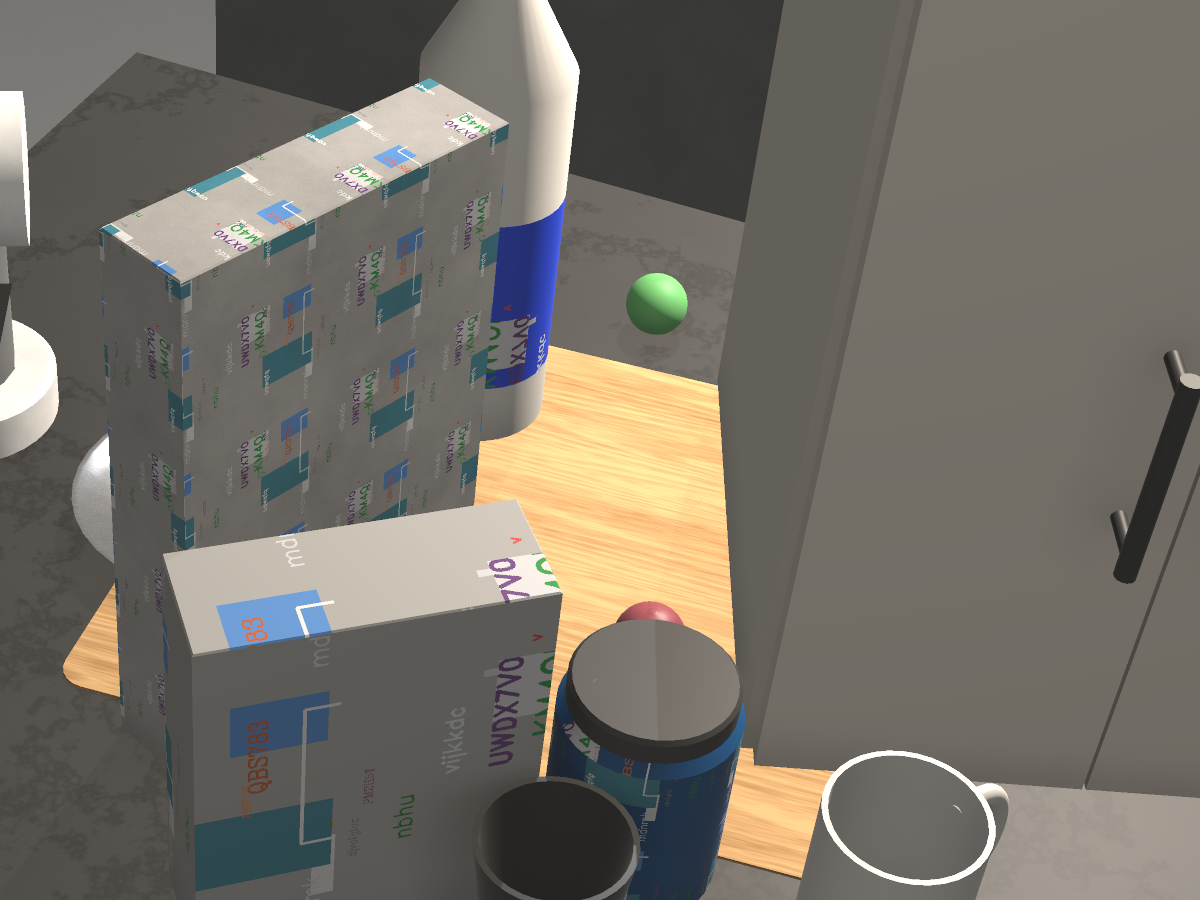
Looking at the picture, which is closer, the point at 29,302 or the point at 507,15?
the point at 507,15

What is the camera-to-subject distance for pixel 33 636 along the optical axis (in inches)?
46.23

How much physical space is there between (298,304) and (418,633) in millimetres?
161

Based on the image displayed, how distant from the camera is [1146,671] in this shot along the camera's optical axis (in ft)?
3.631

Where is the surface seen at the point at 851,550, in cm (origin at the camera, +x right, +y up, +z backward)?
(12.0, -4.8, -105.5)

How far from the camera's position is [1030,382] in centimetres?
99.1

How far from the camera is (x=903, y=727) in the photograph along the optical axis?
113.3 cm

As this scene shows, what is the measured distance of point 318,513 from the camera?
107.3 cm

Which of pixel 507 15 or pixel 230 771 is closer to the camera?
pixel 230 771

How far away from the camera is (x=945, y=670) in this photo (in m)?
1.106

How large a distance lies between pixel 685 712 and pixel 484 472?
1.135ft

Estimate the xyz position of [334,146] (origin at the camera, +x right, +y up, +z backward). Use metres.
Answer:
(-0.120, 0.137, -1.001)

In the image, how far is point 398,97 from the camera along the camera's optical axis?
1040 mm

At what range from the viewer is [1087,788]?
45.74 inches

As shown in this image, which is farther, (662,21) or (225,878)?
(662,21)

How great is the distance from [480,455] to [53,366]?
255 millimetres

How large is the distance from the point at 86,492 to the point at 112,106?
0.444m
